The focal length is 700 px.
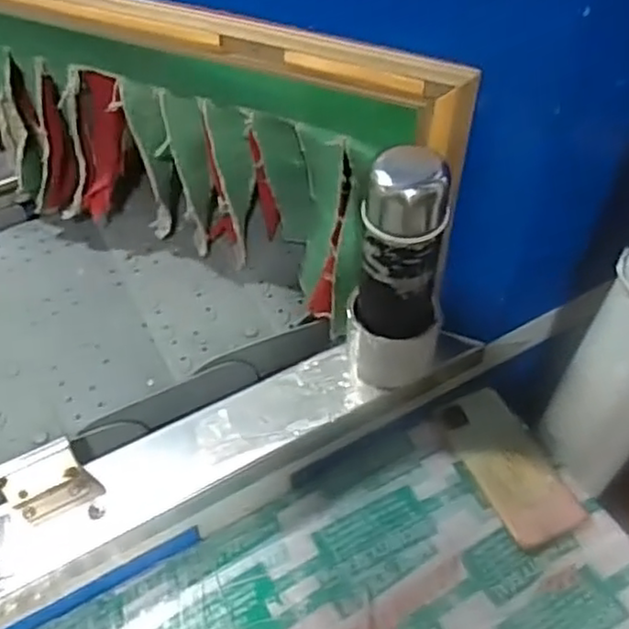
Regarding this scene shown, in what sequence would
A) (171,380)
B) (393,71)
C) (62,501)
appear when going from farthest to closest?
(171,380) > (62,501) > (393,71)

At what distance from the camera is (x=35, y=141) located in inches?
31.60

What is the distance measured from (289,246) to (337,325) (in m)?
0.17

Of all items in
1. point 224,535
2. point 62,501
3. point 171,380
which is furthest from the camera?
point 171,380

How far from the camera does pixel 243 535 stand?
66.1cm

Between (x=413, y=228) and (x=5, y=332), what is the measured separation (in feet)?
1.64

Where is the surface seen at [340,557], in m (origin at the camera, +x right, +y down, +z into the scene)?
(0.024, 0.223, 0.650)

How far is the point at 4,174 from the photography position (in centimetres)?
91.8

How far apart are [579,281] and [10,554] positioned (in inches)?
22.62

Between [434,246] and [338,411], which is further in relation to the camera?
[338,411]

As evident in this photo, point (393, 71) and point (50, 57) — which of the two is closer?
point (393, 71)

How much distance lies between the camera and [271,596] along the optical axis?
62.7cm

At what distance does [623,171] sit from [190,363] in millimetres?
453

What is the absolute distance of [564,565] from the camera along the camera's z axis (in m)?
0.65

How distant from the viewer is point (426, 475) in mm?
703

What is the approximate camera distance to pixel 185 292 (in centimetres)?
80.5

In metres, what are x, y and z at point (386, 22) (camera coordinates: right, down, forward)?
(0.060, -0.245, 0.584)

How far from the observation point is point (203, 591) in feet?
2.06

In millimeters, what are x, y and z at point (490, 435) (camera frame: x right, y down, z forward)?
(179, 124, 723)

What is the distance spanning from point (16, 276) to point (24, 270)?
0.043ft

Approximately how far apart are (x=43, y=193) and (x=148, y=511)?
434 mm

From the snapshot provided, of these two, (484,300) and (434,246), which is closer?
(434,246)

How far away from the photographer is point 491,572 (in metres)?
0.65
